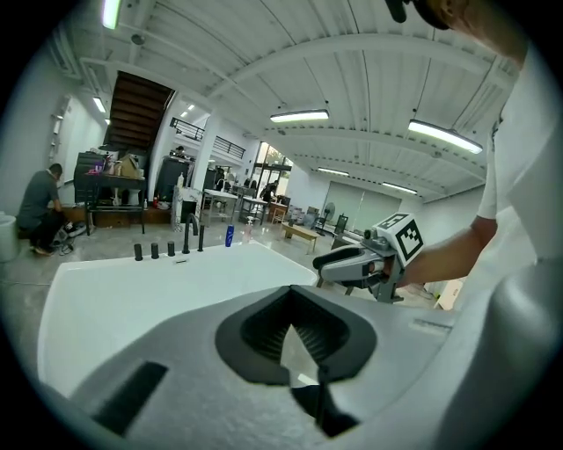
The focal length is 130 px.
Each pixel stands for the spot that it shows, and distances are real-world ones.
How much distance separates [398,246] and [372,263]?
0.160 feet

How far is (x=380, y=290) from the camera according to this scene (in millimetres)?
196

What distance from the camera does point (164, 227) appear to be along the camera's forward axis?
6.831 feet

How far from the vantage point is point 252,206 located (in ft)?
12.711

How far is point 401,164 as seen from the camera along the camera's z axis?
2818 mm

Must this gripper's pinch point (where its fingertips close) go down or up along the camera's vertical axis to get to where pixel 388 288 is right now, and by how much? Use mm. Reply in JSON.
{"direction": "down", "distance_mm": 67}

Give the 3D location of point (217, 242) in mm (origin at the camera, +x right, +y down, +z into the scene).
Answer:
(-1285, 369, 2358)

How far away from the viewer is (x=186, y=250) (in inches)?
30.06

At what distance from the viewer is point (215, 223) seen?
3221mm

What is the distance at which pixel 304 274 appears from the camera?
1046 mm

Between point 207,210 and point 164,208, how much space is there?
103.6 centimetres

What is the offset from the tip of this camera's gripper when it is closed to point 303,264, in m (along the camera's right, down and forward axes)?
(0.328, 0.751, 2.341)

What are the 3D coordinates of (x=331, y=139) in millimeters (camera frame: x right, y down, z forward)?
(1212, -2219, 3089)

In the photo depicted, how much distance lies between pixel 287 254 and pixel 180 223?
7.227 ft

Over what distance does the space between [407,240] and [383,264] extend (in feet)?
0.185

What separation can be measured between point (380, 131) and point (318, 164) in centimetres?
299.7

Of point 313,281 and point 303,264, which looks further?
point 303,264

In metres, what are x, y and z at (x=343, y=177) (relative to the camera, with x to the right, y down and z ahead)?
(2.302, -1.782, 4.888)

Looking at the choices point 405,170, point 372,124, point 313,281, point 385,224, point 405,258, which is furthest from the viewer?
point 405,170

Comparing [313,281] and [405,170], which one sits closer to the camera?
[313,281]

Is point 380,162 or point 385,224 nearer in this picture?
point 385,224

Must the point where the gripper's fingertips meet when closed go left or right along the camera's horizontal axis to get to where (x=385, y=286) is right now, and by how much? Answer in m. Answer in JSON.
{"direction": "right", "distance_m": 0.173}

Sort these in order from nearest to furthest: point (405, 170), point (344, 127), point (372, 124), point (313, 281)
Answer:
1. point (313, 281)
2. point (372, 124)
3. point (344, 127)
4. point (405, 170)

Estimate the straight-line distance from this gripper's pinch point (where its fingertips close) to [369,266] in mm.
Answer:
147

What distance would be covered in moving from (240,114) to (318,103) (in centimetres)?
202.6

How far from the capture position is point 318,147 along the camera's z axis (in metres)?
3.816

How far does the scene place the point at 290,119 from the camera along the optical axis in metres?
2.203
